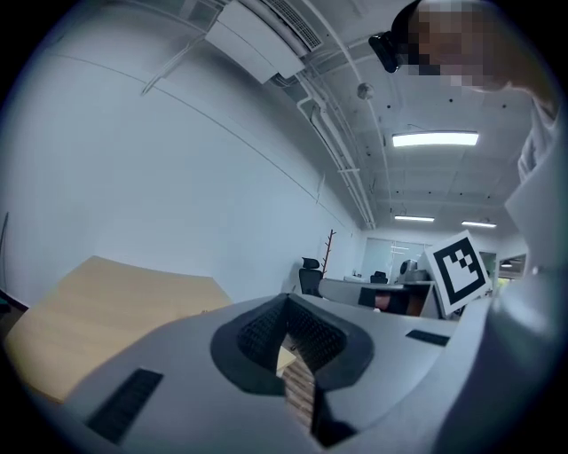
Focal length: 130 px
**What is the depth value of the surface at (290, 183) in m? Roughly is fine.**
1.8 m

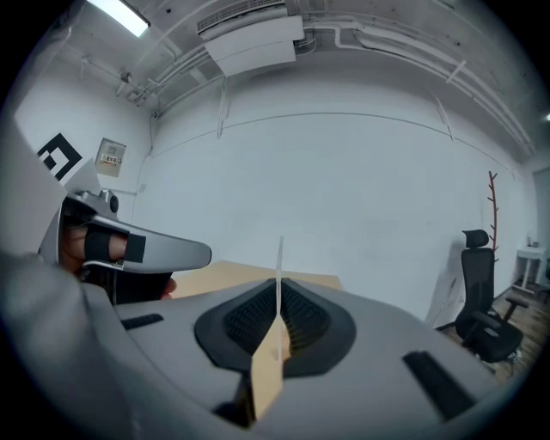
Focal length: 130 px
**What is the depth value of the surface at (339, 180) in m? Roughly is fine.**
0.9 m

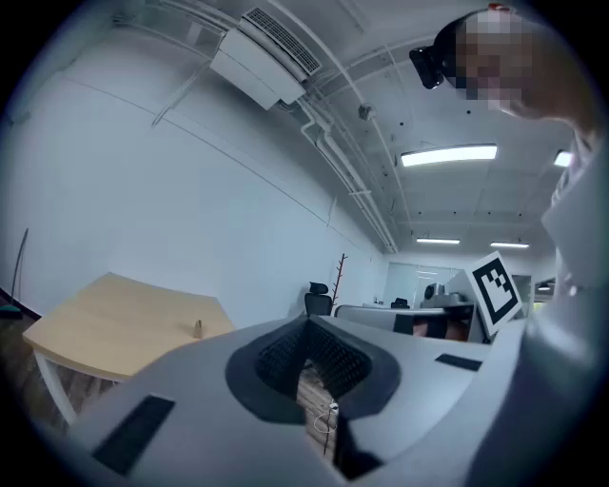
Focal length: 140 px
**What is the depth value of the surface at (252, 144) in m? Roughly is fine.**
1.4 m

